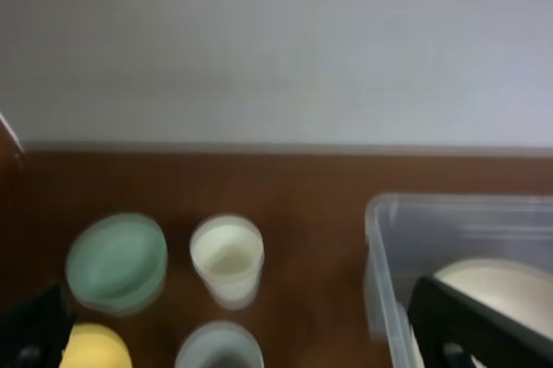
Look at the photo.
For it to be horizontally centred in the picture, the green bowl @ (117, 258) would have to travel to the right.
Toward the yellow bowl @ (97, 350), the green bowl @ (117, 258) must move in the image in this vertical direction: down.
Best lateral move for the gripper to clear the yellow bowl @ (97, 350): right.
